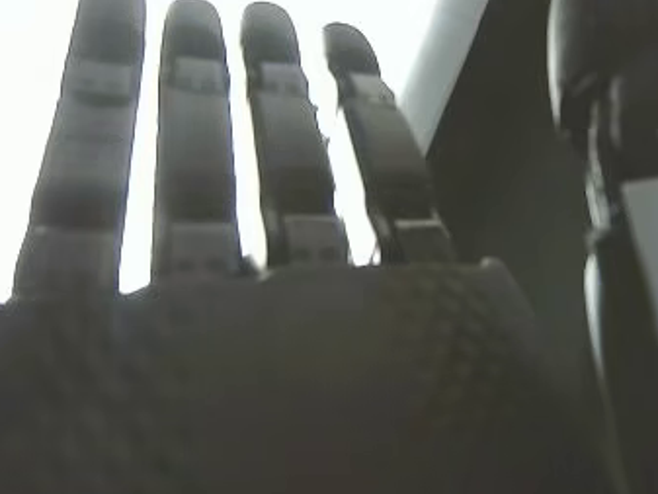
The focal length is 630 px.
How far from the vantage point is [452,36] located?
0.598m

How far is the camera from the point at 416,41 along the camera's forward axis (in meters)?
0.575

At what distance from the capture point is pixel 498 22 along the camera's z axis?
624 mm

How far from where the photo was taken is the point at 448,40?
1.960 feet

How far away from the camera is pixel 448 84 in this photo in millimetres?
635

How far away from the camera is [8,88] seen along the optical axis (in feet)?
1.325
